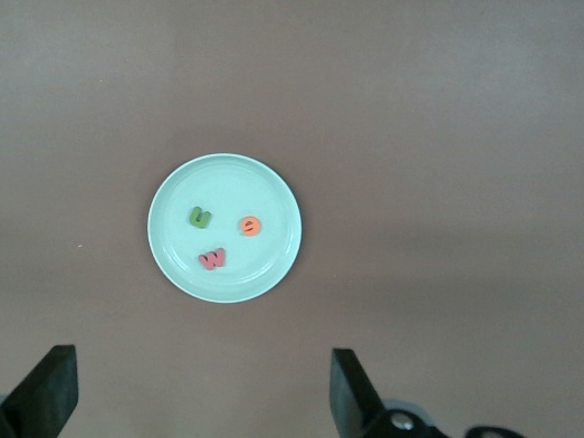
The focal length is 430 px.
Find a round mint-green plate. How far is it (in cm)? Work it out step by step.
Location: (231, 187)
Edge pixels: (147, 227), (300, 227)
Size in pixels = 300 - 147 = 153 px
Physical size ~ 19.8 cm
Distance from the camera = focal length * physical size / size in pixels = 430 * 19.8 / 153 = 55.6 cm
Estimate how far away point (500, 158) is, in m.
0.549
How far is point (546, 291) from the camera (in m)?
0.577
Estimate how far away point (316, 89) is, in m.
0.543
